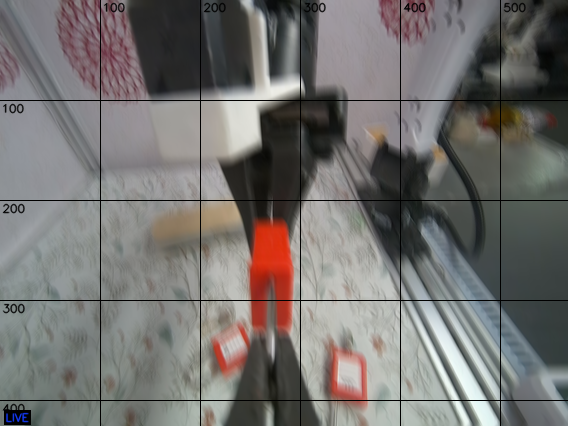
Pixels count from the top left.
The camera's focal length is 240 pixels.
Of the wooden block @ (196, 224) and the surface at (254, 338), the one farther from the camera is the wooden block @ (196, 224).
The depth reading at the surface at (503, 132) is 723 mm.
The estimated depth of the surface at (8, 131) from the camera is 483 mm.
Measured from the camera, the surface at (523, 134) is 714 mm away.
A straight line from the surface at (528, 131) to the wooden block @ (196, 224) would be 929 mm long.
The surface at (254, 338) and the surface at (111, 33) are 734 mm apart.
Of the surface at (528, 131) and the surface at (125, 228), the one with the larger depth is the surface at (528, 131).
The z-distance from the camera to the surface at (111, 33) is 528 mm.
